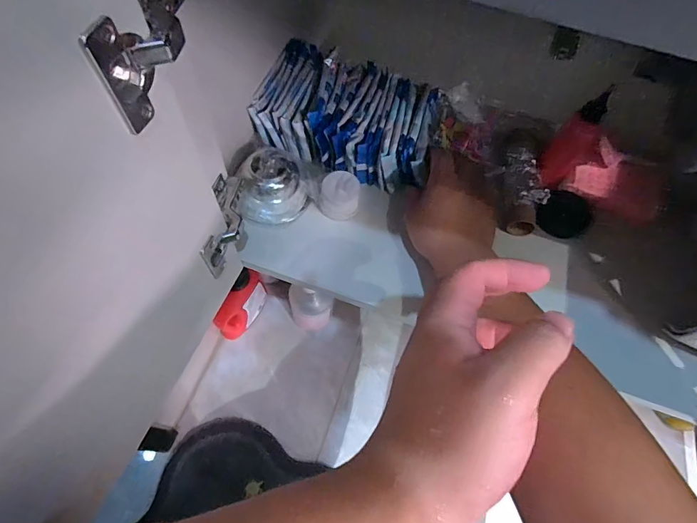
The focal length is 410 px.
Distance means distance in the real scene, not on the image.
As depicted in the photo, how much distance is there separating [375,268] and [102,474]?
0.326 metres

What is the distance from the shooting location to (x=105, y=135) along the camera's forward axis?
0.223 metres

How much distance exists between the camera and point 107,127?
8.79 inches

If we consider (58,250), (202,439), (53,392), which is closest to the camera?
(58,250)

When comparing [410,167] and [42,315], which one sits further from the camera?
[410,167]

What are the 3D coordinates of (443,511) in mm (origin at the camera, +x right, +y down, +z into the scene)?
(39, 104, 169)

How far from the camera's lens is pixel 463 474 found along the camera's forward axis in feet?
0.552

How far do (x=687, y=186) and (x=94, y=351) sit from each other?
2.012ft

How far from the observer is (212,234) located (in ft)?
1.266

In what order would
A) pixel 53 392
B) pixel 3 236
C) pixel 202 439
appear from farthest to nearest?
pixel 202 439, pixel 53 392, pixel 3 236

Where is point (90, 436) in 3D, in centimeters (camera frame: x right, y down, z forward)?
(-19.6, 13.3, 31.1)

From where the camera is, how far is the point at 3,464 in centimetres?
23.7

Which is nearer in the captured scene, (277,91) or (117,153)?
(117,153)

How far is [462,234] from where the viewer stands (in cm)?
41.6

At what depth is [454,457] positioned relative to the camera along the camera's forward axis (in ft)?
0.555

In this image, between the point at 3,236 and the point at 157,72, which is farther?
the point at 157,72

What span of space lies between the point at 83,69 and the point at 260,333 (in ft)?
2.060

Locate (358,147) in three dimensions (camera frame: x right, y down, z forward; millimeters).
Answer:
(11, -136, 485)

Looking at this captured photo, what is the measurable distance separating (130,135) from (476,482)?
25.6 centimetres

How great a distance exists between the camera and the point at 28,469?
257 millimetres

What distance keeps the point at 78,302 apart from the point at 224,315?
1.449 feet

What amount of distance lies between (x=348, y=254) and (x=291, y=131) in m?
0.167

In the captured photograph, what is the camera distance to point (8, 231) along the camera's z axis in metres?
0.203
